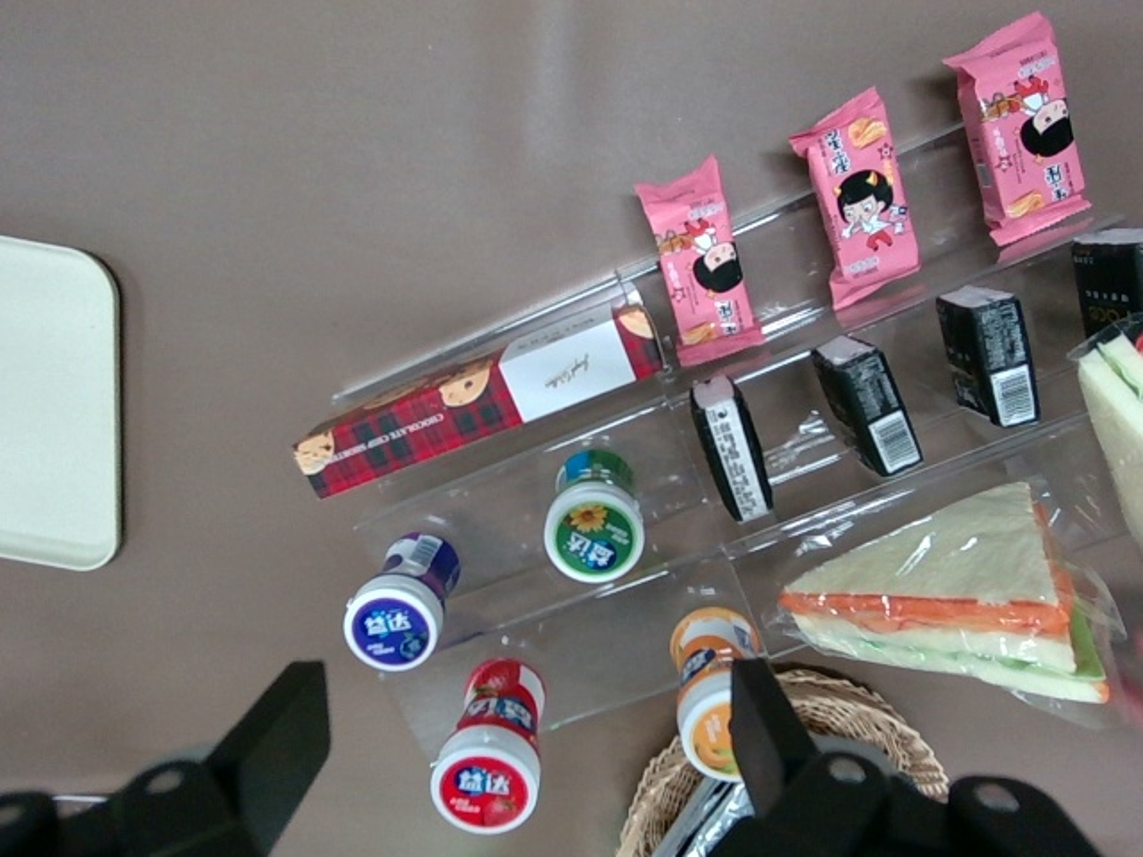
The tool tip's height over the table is thirty-eight centimetres.
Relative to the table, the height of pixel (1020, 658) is twenty-five centimetres.
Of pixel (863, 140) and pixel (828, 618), pixel (828, 618) is higher.
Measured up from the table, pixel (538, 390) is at eleven centimetres.
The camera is fifty-two centimetres above the table.
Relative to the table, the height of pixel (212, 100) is zero centimetres.
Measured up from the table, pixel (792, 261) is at zero centimetres.
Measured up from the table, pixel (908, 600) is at twenty-one centimetres.
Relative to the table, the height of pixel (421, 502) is four centimetres.
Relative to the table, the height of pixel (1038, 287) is eight centimetres.
